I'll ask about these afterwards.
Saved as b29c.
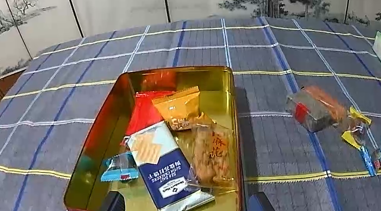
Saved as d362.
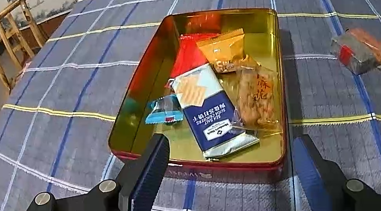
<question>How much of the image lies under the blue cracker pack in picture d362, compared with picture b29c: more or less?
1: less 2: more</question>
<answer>2: more</answer>
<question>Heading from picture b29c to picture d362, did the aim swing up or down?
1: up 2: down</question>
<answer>2: down</answer>
